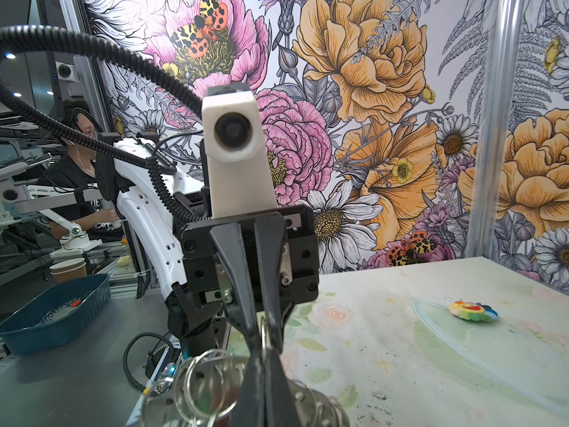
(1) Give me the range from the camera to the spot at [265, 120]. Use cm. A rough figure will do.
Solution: 66
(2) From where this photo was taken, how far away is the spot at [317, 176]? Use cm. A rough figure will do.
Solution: 70
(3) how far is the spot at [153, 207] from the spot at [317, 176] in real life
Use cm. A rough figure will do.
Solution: 45
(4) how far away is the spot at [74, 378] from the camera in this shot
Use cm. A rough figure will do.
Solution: 40
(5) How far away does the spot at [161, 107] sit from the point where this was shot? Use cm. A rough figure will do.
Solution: 63
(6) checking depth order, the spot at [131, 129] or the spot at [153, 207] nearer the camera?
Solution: spot at [153, 207]
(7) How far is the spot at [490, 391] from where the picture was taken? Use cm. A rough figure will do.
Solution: 35
